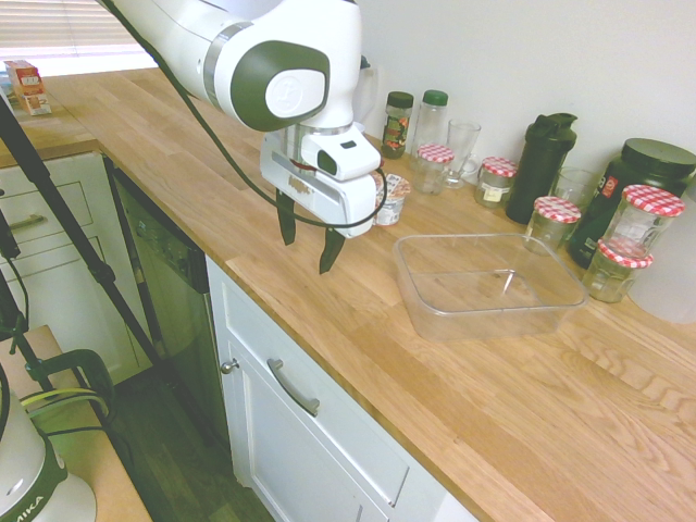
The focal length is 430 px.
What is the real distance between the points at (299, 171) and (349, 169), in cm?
10.6
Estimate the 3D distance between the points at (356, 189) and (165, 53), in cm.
24.1
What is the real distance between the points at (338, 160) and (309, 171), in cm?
6.3
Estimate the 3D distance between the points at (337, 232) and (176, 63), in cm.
26.1
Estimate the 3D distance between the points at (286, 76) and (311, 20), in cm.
6.9
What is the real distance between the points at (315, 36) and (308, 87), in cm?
5.1
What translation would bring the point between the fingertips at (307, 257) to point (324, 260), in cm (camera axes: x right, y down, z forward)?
2.9, 0.5, -4.9
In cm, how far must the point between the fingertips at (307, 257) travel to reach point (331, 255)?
6.7
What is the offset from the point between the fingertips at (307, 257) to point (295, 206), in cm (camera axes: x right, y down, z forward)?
-1.6, -7.6, -1.8
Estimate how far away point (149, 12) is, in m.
0.394
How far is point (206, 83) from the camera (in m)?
0.414
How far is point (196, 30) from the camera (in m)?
0.417
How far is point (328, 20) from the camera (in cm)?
41.6
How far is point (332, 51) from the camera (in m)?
0.433
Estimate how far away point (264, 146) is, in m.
0.592
